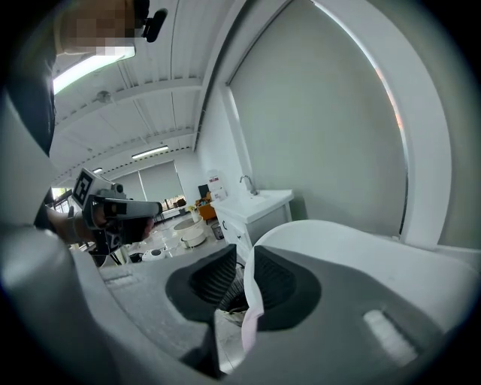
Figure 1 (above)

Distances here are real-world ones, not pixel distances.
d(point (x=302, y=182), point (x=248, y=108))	1166 mm
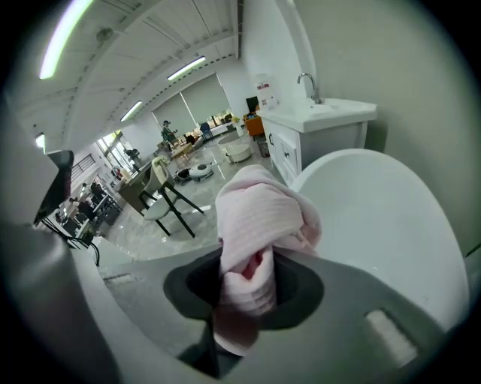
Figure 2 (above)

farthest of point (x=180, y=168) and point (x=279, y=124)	Point (x=180, y=168)
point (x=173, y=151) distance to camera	3289 mm
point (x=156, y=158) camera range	1075 mm
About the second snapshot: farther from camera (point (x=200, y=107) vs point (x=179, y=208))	Point (x=200, y=107)
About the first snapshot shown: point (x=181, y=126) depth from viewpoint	3062 mm
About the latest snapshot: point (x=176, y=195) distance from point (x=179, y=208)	738 mm
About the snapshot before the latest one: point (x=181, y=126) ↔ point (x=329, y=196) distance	3983 mm
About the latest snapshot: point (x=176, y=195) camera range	1137 mm
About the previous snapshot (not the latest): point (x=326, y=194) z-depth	809 mm
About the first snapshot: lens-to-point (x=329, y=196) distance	796 mm
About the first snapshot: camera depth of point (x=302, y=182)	1003 mm
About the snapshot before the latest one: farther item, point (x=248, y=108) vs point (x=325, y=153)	Point (x=248, y=108)
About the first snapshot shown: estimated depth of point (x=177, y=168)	5055 mm
